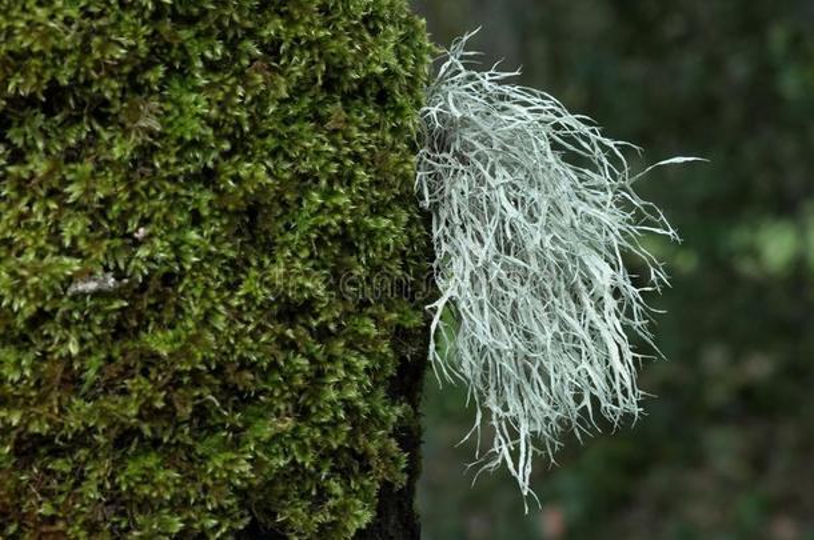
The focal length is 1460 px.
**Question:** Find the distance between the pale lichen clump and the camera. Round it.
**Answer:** 33 cm

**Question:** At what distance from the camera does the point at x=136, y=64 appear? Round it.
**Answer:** 29 cm

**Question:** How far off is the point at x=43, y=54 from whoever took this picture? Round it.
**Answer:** 29 cm

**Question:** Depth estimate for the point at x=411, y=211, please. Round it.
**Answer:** 33 cm

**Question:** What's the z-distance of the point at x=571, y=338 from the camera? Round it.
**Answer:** 33 cm

